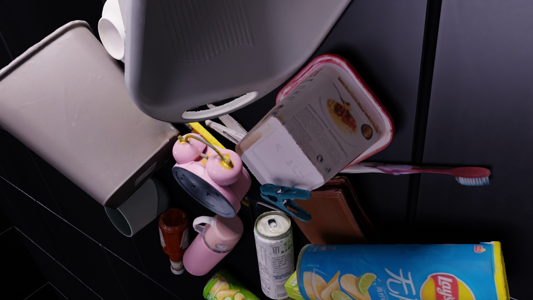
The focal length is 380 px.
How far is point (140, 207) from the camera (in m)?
0.732
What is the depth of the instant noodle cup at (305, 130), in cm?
38.7
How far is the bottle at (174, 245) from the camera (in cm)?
82.9
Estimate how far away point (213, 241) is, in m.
0.674
